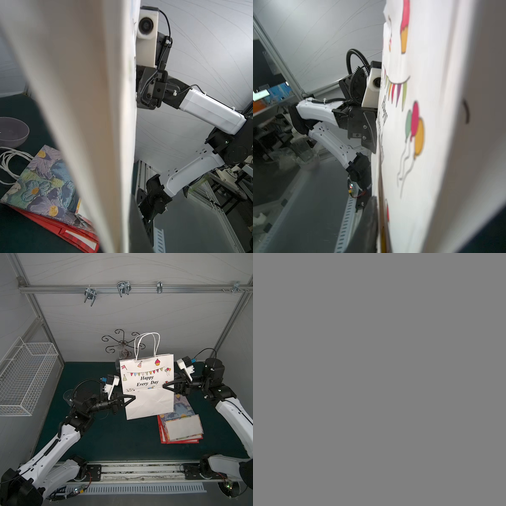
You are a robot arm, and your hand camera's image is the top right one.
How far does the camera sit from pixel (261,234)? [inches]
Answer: I'd say 25.2 in.
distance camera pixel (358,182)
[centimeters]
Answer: Looks like 58.8 cm.
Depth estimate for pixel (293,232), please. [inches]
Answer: The camera is 23.0 in from pixel (293,232).
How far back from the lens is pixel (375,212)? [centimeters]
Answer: Approximately 7.6 cm.
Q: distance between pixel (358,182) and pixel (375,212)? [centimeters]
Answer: 54.7 cm or so.
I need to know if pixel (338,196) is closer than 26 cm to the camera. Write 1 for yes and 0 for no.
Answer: 0
